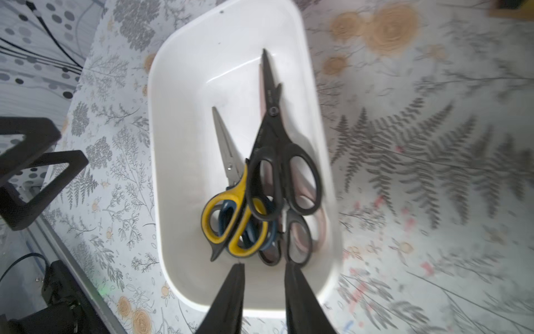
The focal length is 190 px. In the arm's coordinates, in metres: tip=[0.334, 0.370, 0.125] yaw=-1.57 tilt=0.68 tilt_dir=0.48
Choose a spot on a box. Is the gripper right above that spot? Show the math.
Box: pixel (179, 139)
Spot straight below the gripper: (299, 235)
Gap right in the picture ≈ -0.128 m
Gap up in the picture ≈ 0.093 m
Picture right, in the arm's axes = (cos(yaw), sin(yaw)) = (cos(-1.57), sin(-1.57)) = (0.001, -1.000)
Picture up, in the arm's axes = (-sin(yaw), cos(yaw)) = (1.000, 0.001)
Move = gap right × picture right + gap up × picture up = -0.128 × (0.001, -1.000) + 0.093 × (1.000, 0.001) = (0.093, 0.128) m
Goal = tip + move = (0.334, 0.370) + (0.093, 0.128) = (0.427, 0.498) m
Distance to move = √(0.093² + 0.128²) = 0.158 m
Lined up (within 0.02 m)? 0.158 ≥ 0.02, so no
